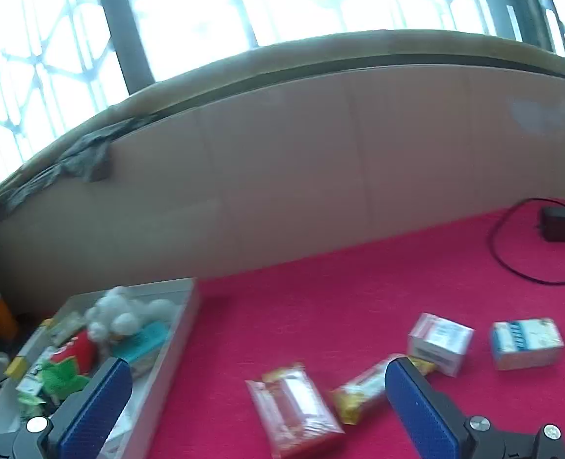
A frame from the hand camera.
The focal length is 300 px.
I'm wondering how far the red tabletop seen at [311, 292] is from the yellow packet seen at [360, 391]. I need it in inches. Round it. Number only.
7
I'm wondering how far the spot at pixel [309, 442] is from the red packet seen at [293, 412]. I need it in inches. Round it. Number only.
1
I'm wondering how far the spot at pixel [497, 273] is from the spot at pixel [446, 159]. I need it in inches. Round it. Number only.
7
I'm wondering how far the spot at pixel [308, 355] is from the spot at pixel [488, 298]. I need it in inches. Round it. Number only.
8
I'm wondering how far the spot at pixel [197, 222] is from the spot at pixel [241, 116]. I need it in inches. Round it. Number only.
6
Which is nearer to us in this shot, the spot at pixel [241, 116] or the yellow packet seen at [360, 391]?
yellow packet seen at [360, 391]
